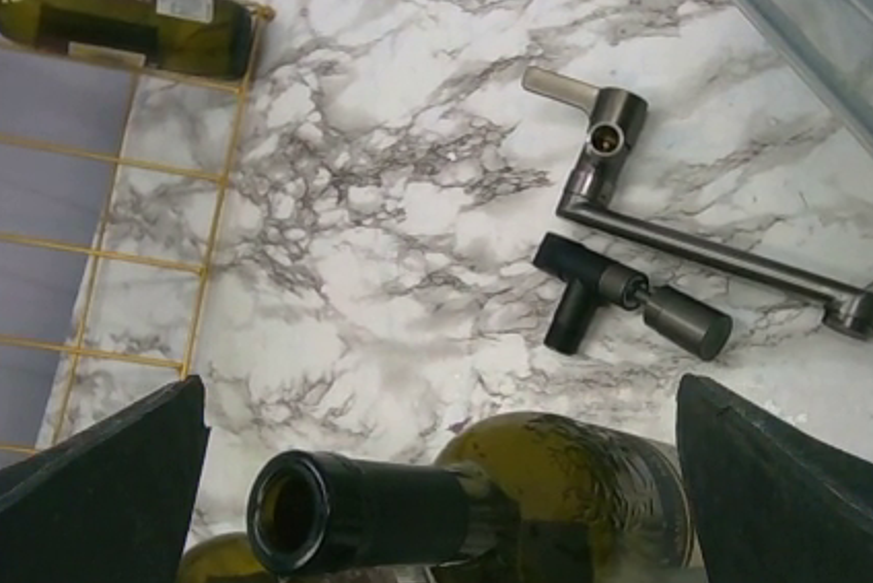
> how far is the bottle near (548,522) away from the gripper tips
113 millimeters
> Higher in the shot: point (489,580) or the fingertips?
the fingertips
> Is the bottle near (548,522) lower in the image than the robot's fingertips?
yes
